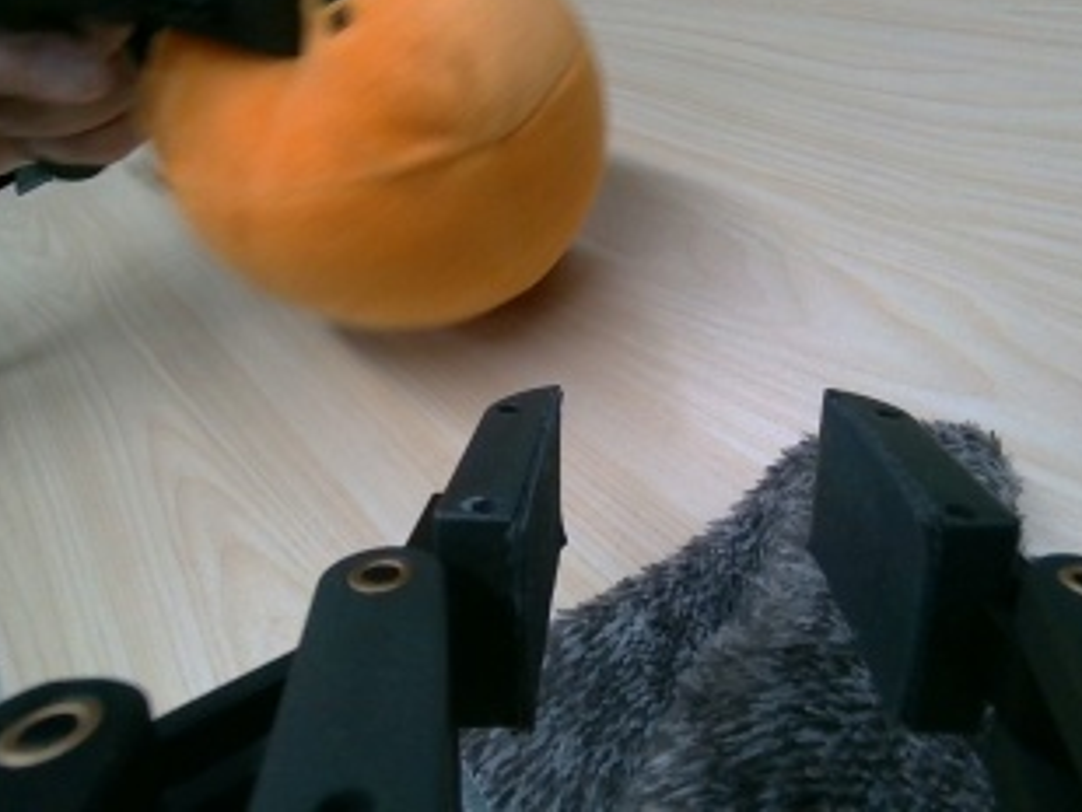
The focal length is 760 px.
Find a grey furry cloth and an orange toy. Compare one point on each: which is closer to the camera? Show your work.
Grey furry cloth: pixel (705, 698), depth ≈ 12.1 cm
Orange toy: pixel (383, 162), depth ≈ 19.0 cm
Compare the depths: 12.1 < 19.0
Closer to the camera: grey furry cloth
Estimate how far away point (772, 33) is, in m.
0.355
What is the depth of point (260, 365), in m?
0.287
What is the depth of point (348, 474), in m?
0.235
